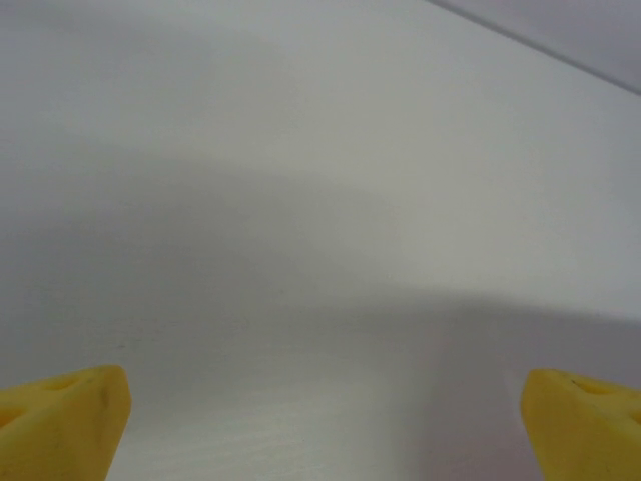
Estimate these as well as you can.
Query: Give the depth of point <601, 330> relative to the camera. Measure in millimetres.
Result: Estimated at 266 mm.
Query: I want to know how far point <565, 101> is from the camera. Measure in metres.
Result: Close to 0.377 m.
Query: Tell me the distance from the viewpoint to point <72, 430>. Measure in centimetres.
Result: Looks like 7.6 cm.
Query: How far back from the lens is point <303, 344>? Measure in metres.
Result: It's roughly 0.169 m from the lens.
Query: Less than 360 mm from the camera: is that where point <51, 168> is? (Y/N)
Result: Y.
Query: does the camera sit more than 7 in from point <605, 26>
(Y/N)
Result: Y.
